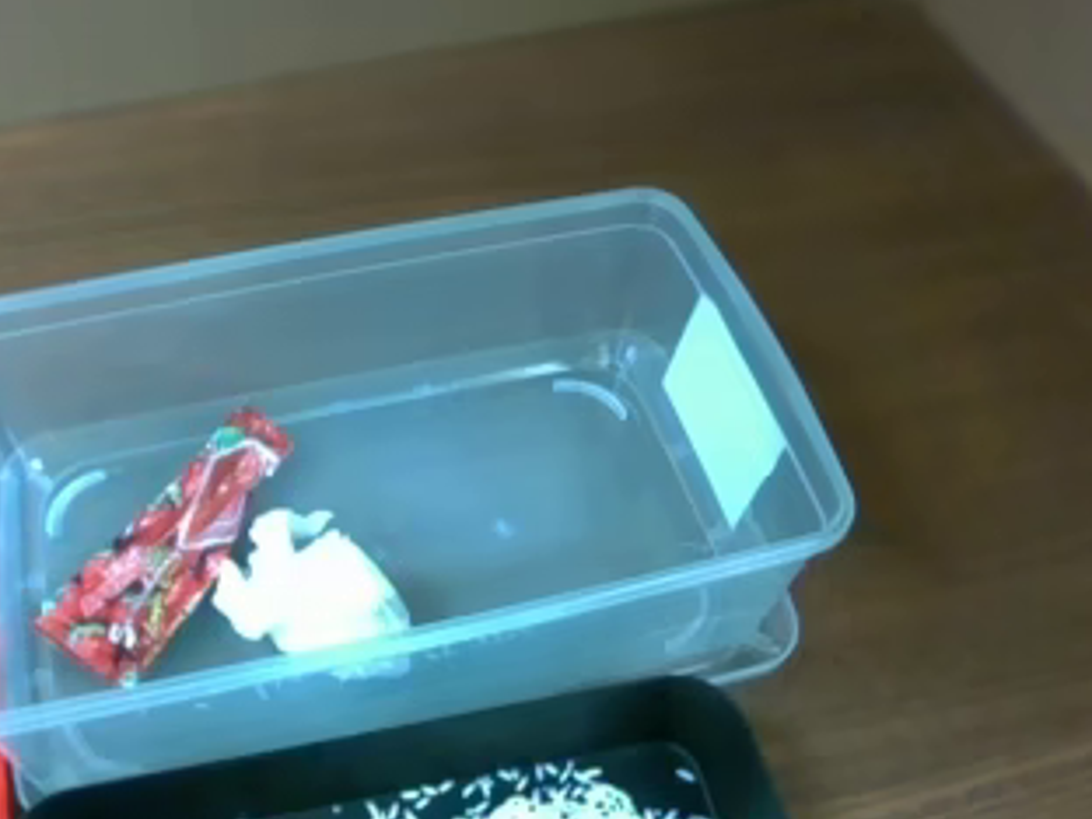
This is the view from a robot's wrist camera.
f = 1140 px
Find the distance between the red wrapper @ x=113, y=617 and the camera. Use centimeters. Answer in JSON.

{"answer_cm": 45.7}

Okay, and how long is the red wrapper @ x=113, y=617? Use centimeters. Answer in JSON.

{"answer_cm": 12.9}

